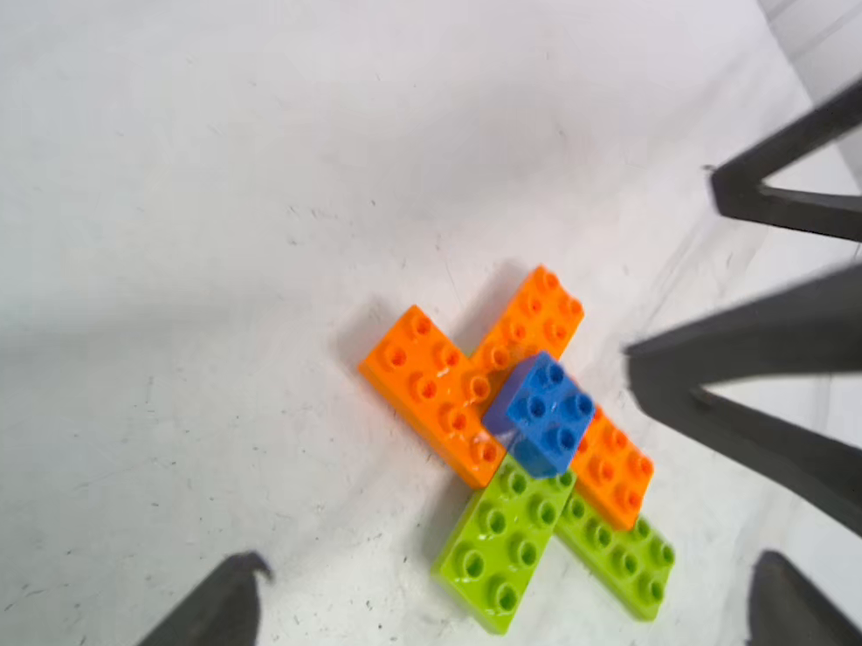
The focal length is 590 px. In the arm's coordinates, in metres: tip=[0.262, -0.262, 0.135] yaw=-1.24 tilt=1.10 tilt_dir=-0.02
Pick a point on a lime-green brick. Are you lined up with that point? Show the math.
Lime-green brick: pixel (489, 559)
Going straight down, the gripper lands at: (259, 588)
Error right in the picture: about 0.072 m
Error up in the picture: about 0.009 m
Picture right, in the arm's axes = (cos(yaw), sin(yaw)) = (cos(-1.24), sin(-1.24)) = (0.325, -0.946)
Picture up, in the arm's axes = (-sin(yaw), cos(yaw)) = (0.946, 0.325)
Move = error right * picture right + error up * picture up = 0.072 * (0.325, -0.946) + 0.009 * (0.946, 0.325) = (0.032, -0.065) m
Target = tip + move = (0.262, -0.262) + (0.032, -0.065) = (0.294, -0.327) m
Length of the move = sqrt(0.032^2 + (-0.065)^2) = 0.072 m
Lined up (within 0.02 m)? 0.072 >= 0.02, so no
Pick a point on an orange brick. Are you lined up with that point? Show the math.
Orange brick: pixel (611, 468)
Going straight down, the gripper lands at: (259, 588)
Error right in the picture: about 0.131 m
Error up in the picture: about 0.042 m
Picture right, in the arm's axes = (cos(yaw), sin(yaw)) = (cos(-1.24), sin(-1.24)) = (0.325, -0.946)
Picture up, in the arm's axes = (-sin(yaw), cos(yaw)) = (0.946, 0.325)
Move = error right * picture right + error up * picture up = 0.131 * (0.325, -0.946) + 0.042 * (0.946, 0.325) = (0.082, -0.110) m
Target = tip + move = (0.262, -0.262) + (0.082, -0.110) = (0.344, -0.372) m
Length of the move = sqrt(0.082^2 + (-0.110)^2) = 0.137 m
Lined up (within 0.02 m)? 0.137 >= 0.02, so no
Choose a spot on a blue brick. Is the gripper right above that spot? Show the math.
Blue brick: pixel (541, 409)
Going straight down, the gripper lands at: (259, 588)
Error right in the picture: about 0.087 m
Error up in the picture: about 0.057 m
Picture right, in the arm's axes = (cos(yaw), sin(yaw)) = (cos(-1.24), sin(-1.24)) = (0.325, -0.946)
Picture up, in the arm's axes = (-sin(yaw), cos(yaw)) = (0.946, 0.325)
Move = error right * picture right + error up * picture up = 0.087 * (0.325, -0.946) + 0.057 * (0.946, 0.325) = (0.082, -0.064) m
Target = tip + move = (0.262, -0.262) + (0.082, -0.064) = (0.344, -0.326) m
Length of the move = sqrt(0.082^2 + (-0.064)^2) = 0.104 m
Lined up (within 0.02 m)? 0.104 >= 0.02, so no
